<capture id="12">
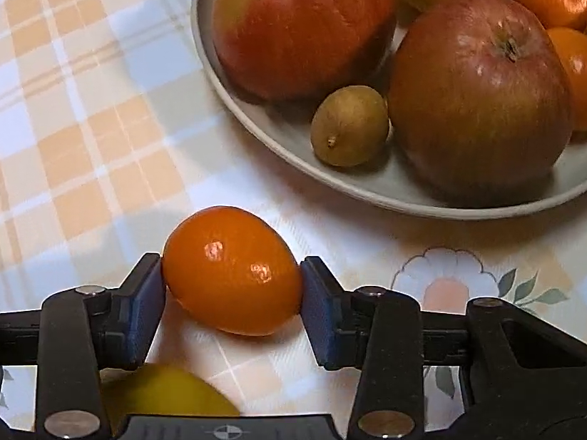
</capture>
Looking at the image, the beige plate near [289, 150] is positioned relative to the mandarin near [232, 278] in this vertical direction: up.
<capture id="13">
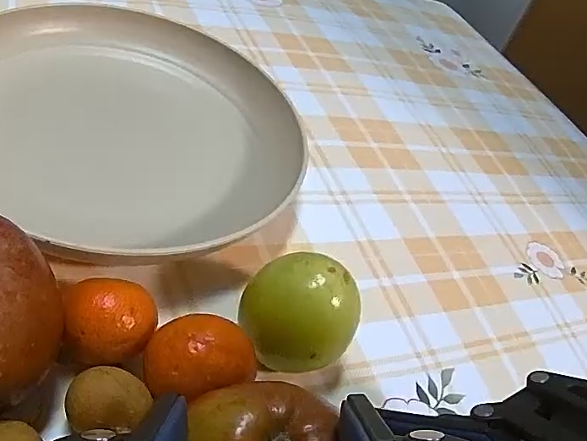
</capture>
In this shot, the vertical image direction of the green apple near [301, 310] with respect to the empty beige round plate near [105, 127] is down.
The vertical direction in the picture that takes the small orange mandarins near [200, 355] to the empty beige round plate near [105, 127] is up.
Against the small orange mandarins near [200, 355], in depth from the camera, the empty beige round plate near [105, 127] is farther.
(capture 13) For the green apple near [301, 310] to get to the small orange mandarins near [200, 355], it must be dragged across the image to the left.
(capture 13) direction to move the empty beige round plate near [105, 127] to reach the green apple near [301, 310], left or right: right
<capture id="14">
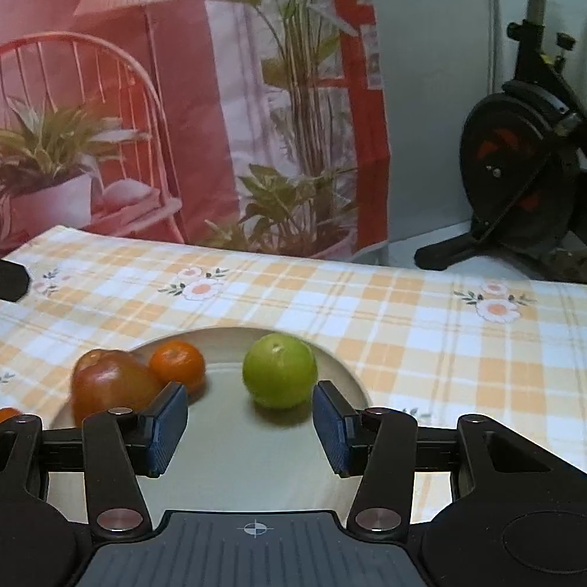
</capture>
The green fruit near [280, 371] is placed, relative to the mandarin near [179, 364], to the right in this shot.
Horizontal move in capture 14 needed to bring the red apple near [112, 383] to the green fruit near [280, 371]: right.
